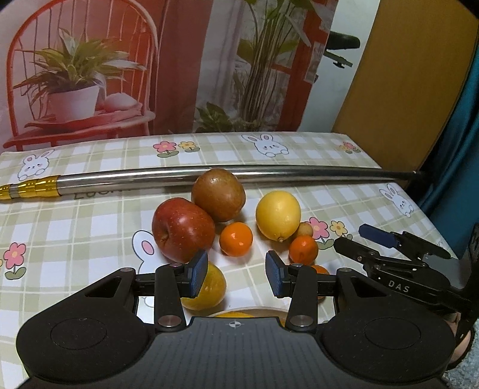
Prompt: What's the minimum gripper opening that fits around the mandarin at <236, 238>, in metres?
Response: 0.04 metres

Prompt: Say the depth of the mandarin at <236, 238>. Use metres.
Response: 0.23 metres

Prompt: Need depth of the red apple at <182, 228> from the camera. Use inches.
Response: 8 inches

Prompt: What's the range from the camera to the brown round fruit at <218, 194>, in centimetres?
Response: 24 centimetres

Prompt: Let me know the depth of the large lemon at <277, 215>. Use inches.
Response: 10 inches

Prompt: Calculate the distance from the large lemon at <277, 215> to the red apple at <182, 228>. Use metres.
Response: 0.11 metres

